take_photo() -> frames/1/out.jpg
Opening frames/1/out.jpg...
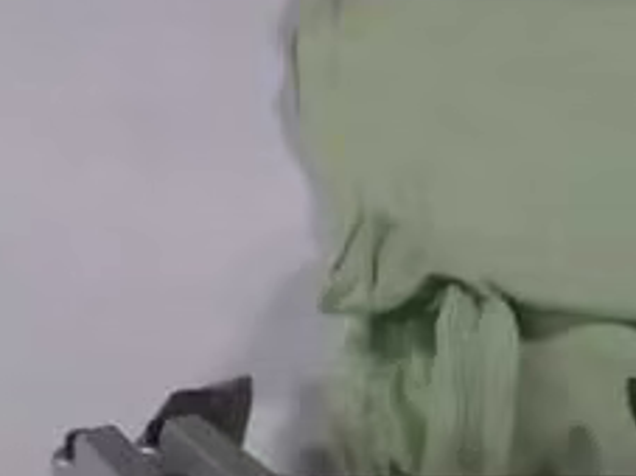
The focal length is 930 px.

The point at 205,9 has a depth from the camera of 0.45 metres.
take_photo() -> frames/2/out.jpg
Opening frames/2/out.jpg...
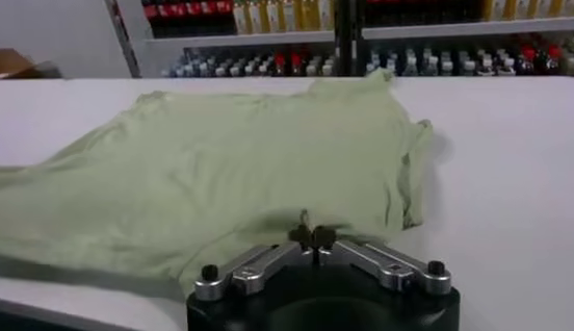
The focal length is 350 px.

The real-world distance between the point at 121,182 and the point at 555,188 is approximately 0.55 metres.
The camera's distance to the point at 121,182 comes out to 0.49 metres.
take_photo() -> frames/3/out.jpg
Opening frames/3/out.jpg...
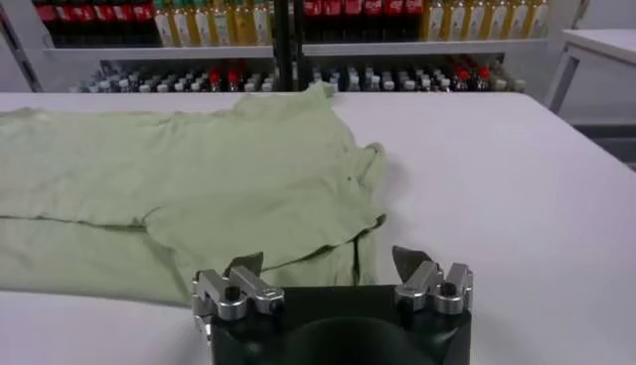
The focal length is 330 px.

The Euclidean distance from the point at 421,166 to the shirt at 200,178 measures 0.25 metres.
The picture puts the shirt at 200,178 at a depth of 0.37 metres.
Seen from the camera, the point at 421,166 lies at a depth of 0.38 metres.
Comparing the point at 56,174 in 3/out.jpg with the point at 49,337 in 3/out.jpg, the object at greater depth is the point at 56,174 in 3/out.jpg.
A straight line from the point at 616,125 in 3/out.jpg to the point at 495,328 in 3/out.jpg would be 2.63 metres long.
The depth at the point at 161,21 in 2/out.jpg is 1.56 metres.
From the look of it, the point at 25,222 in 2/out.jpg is 0.43 metres from the camera.
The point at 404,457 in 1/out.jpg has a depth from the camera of 0.25 metres.
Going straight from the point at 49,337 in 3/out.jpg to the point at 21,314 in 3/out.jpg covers 0.03 metres.
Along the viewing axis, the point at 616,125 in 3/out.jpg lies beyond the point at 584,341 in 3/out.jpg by 1.89 metres.
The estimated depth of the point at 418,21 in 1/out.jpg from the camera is 0.45 metres.
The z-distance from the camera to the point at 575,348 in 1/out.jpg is 0.28 metres.
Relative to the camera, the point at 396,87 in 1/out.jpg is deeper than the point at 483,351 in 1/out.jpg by 0.12 metres.
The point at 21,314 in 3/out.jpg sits 0.23 metres from the camera.
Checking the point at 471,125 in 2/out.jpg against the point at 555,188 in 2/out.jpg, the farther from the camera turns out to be the point at 471,125 in 2/out.jpg.
